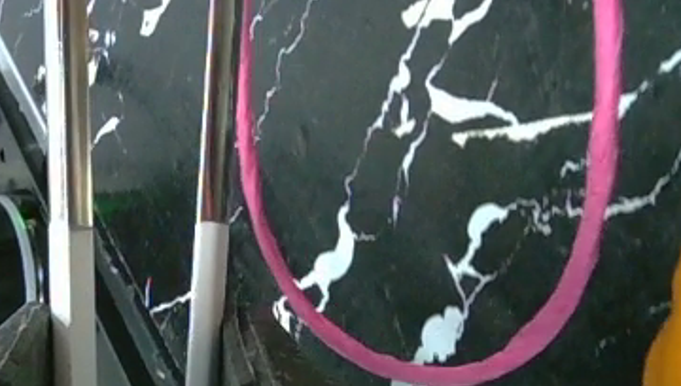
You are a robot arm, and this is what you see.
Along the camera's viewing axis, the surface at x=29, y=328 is 12.0 centimetres out.
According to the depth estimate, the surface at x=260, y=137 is 21.4 centimetres from the camera.
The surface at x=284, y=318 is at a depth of 21.1 centimetres.
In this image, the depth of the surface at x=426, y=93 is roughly 17.3 centimetres.
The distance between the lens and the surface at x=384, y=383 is 18.6 centimetres.
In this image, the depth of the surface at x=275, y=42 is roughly 20.7 centimetres.
